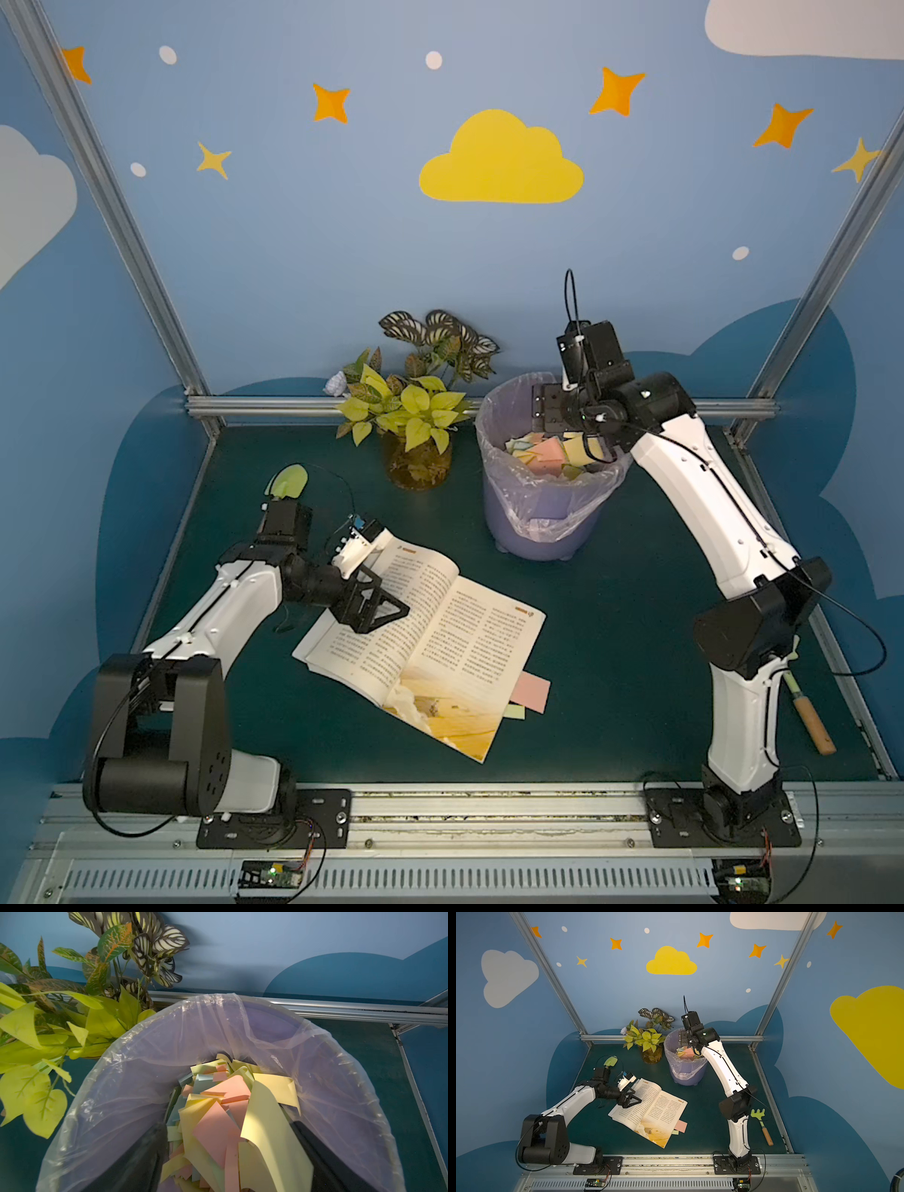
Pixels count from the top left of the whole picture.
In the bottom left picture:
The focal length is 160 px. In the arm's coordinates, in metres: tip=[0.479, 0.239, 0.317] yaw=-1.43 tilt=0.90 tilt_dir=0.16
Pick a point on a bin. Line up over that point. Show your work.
Bin: at (340, 1081)
Spot straight below the gripper: (227, 1128)
Offset right in the image: about 0.106 m
Offset up in the image: about 0.040 m
Image right, in the arm's axes = (cos(yaw), sin(yaw)) = (cos(-1.43), sin(-1.43)) = (0.140, -0.990)
Image up, in the arm's axes = (-sin(yaw), cos(yaw)) = (0.990, 0.140)
Move = offset right * image right + offset up * image up = 0.106 * (0.140, -0.990) + 0.040 * (0.990, 0.140) = (0.054, -0.099) m
New position = tip + move = (0.479, 0.239) + (0.054, -0.099) = (0.533, 0.140) m
Length of the move = sqrt(0.054^2 + (-0.099)^2) = 0.113 m
Lined up to begin with (within 0.02 m)? 0.113 >= 0.02, so no
